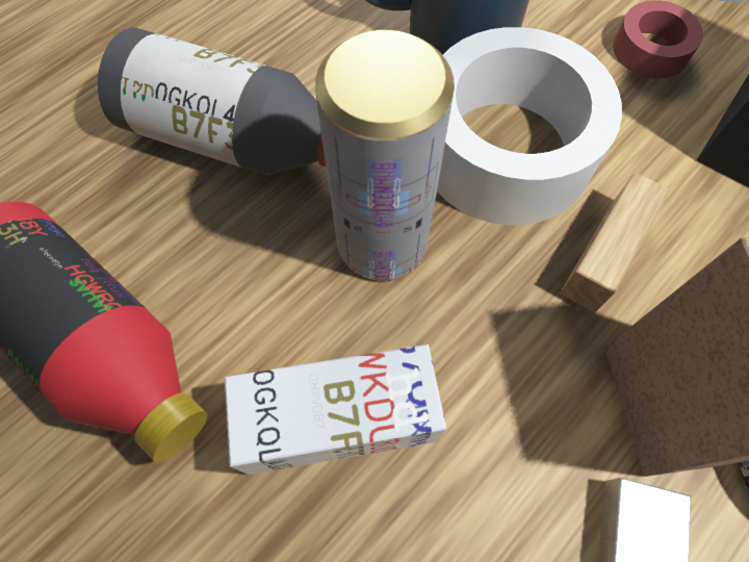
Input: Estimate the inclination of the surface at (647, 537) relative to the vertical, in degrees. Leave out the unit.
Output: 90
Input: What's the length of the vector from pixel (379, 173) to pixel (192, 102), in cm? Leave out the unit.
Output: 14.3
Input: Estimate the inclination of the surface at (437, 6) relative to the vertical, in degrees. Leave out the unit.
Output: 1
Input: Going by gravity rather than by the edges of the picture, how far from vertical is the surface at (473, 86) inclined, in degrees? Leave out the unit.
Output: 0
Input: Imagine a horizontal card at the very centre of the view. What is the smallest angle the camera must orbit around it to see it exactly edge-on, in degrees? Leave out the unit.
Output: 66
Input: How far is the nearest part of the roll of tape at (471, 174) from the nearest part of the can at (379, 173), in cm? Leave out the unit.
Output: 2.2
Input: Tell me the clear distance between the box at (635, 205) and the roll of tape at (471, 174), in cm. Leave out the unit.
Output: 1.8
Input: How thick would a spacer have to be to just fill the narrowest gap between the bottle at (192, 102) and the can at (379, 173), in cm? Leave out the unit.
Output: 1.4
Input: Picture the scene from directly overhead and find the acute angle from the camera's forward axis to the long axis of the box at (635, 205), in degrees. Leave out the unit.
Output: 35
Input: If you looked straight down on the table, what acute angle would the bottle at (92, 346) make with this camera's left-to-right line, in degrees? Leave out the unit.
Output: 41
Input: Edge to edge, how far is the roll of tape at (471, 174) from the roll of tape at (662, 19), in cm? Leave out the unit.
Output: 5.9
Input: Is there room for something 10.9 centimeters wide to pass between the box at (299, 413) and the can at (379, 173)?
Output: No
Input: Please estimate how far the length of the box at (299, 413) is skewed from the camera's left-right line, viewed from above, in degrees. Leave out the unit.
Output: 9
